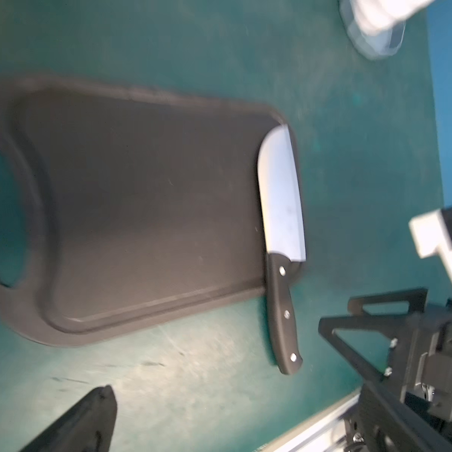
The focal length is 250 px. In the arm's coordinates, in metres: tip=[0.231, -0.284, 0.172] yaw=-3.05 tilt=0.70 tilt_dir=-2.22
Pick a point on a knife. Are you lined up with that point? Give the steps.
Knife: pixel (277, 173)
Spot straight below the gripper: (154, 301)
Error right in the image: about 0.135 m
Error up in the image: about 0.126 m
Image right, in the arm's axes = (cos(yaw), sin(yaw)) = (cos(-3.05), sin(-3.05)) = (-0.996, -0.091)
Image up, in the arm's axes = (-sin(yaw), cos(yaw)) = (0.091, -0.996)
Move = error right * image right + error up * image up = 0.135 * (-0.996, -0.091) + 0.126 * (0.091, -0.996) = (-0.123, -0.138) m
New position = tip + move = (0.231, -0.284) + (-0.123, -0.138) = (0.108, -0.422) m
Length of the move = sqrt((-0.123)^2 + (-0.138)^2) = 0.185 m
Lined up (within 0.02 m)? 0.185 >= 0.02, so no
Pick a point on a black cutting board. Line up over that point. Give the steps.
Black cutting board: pixel (133, 164)
Spot straight below the gripper: (154, 301)
Error right in the image: about -0.018 m
Error up in the image: about 0.117 m
Image right, in the arm's axes = (cos(yaw), sin(yaw)) = (cos(-3.05), sin(-3.05)) = (-0.996, -0.091)
Image up, in the arm's axes = (-sin(yaw), cos(yaw)) = (0.091, -0.996)
Move = error right * image right + error up * image up = -0.018 * (-0.996, -0.091) + 0.117 * (0.091, -0.996) = (0.029, -0.115) m
New position = tip + move = (0.231, -0.284) + (0.029, -0.115) = (0.260, -0.399) m
Length of the move = sqrt(0.029^2 + (-0.115)^2) = 0.119 m
Lined up before moving (within 0.02 m)? 0.119 >= 0.02, so no
